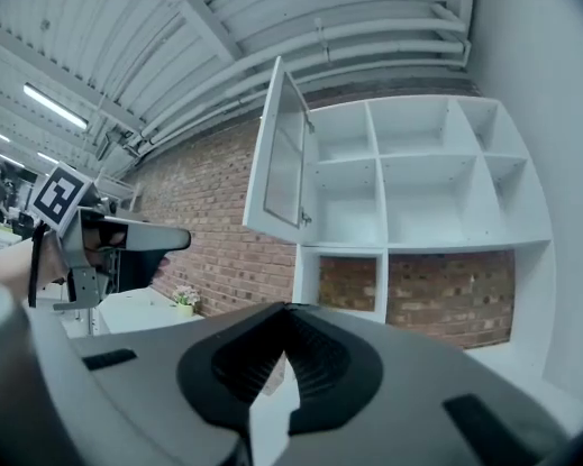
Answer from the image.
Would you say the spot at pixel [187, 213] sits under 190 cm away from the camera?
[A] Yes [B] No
A
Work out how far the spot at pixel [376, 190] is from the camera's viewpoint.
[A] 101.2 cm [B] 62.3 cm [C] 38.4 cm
B
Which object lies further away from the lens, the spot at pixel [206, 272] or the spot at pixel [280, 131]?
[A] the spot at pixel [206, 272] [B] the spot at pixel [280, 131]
A
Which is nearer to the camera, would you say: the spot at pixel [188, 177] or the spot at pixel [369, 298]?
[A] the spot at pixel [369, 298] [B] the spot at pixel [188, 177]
A
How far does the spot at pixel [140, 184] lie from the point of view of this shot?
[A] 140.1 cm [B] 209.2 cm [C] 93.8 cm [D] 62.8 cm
B
